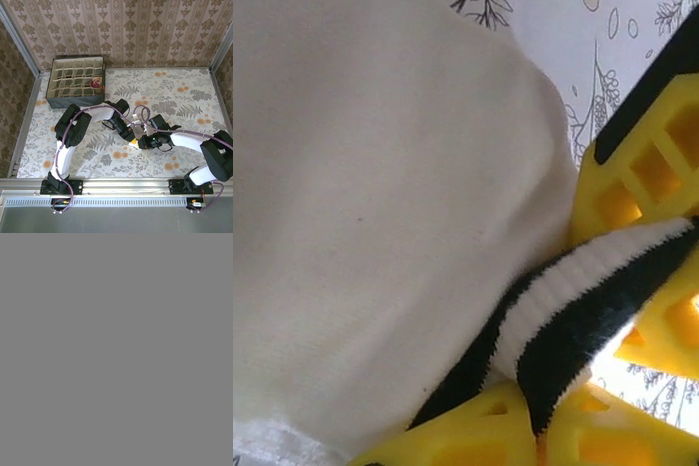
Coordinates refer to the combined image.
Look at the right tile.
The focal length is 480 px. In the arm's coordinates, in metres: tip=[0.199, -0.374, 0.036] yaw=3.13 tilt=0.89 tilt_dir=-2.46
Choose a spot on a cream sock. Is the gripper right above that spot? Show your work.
Cream sock: pixel (321, 211)
Going straight down, the gripper lands at: (474, 389)
Gap right in the image ≈ -0.036 m
Gap up in the image ≈ 0.039 m
Image right, in the arm's axes = (cos(yaw), sin(yaw)) = (cos(3.13), sin(3.13)) = (-1.000, 0.012)
Image up, in the arm's axes = (-sin(yaw), cos(yaw)) = (-0.012, -1.000)
Move = gap right × image right + gap up × image up = -0.036 × (-1.000, 0.012) + 0.039 × (-0.012, -1.000) = (0.036, -0.039) m
Goal = tip + move = (0.199, -0.374) + (0.036, -0.039) = (0.235, -0.413) m
Length of the move = √(0.036² + (-0.039)²) = 0.053 m
Lined up (within 0.02 m)? 0.053 ≥ 0.02, so no
